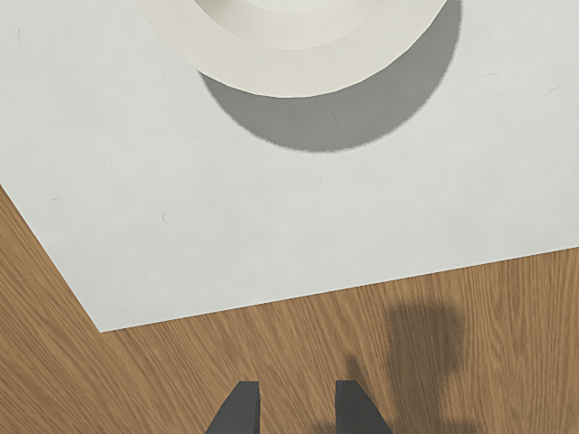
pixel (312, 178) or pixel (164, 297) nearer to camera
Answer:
pixel (312, 178)
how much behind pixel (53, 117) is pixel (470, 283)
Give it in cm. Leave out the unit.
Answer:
6.5
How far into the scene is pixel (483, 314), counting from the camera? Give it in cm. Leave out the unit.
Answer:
32.4
